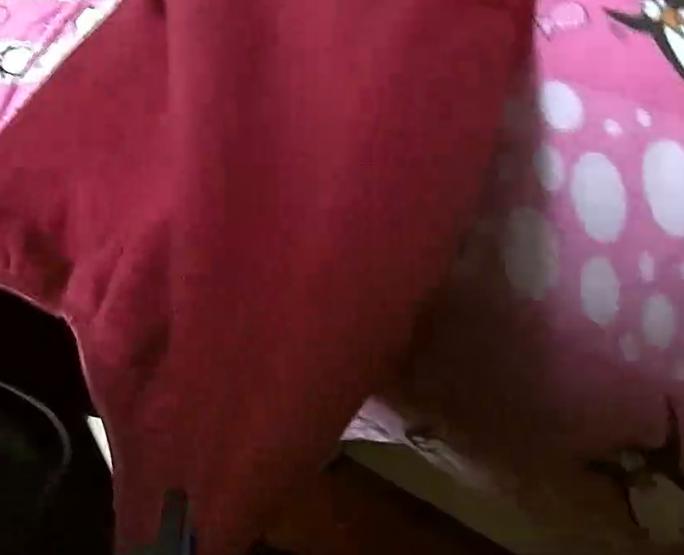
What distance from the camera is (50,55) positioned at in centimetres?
52.1

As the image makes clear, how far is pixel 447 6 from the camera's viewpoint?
17.8cm

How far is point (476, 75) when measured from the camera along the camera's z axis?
16.6 centimetres

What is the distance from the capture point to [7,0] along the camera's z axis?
1.765ft

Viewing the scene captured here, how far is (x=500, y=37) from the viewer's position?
0.17 m

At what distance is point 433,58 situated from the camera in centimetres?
17.1

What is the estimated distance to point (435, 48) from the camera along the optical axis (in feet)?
0.56

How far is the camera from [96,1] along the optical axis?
1.747 feet
